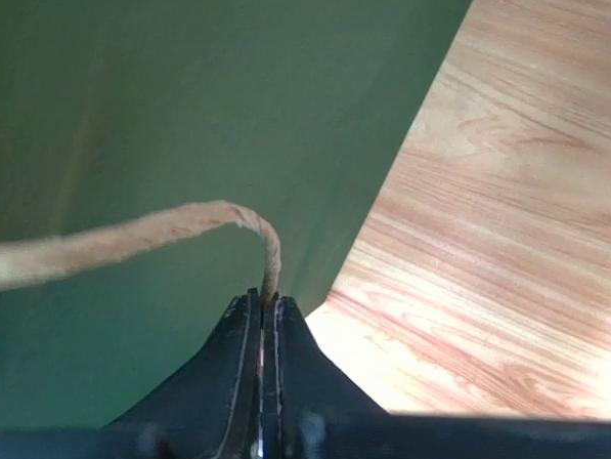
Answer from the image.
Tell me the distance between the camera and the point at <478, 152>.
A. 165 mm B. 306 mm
B
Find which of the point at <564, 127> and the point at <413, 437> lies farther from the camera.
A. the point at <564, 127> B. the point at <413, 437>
A
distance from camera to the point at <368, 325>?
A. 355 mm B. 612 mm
A
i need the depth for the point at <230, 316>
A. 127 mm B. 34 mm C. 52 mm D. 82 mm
A
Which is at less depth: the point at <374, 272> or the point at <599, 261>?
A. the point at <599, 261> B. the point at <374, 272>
A
